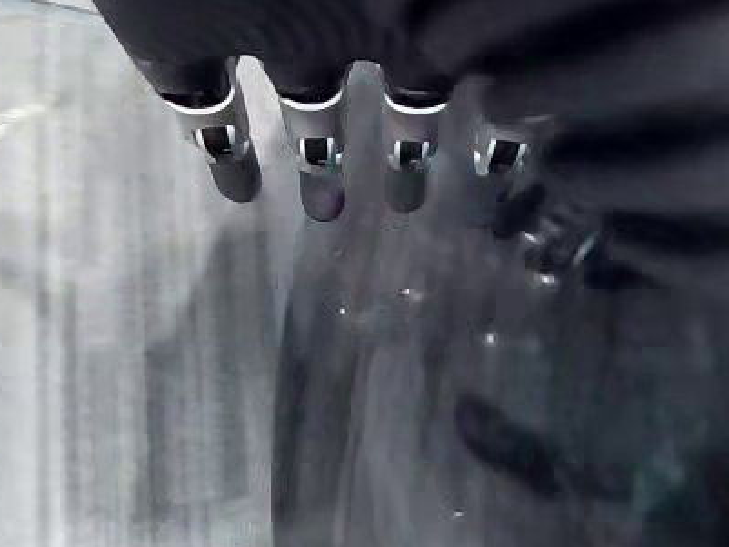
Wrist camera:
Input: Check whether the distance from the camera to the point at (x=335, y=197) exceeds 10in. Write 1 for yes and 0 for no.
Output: 0
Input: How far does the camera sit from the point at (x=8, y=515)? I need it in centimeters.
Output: The estimated depth of the point at (x=8, y=515) from the camera is 45.2cm.
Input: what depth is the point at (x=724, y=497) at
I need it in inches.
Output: Looking through the camera, the point at (x=724, y=497) is about 6.4in away.
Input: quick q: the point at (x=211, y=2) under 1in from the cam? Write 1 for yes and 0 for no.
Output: 0
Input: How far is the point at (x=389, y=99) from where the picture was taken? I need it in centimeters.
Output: Seen from the camera, the point at (x=389, y=99) lies at a depth of 11.8cm.
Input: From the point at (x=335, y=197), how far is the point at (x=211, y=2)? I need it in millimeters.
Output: distance from the point at (x=335, y=197) to the point at (x=211, y=2) is roughly 89mm
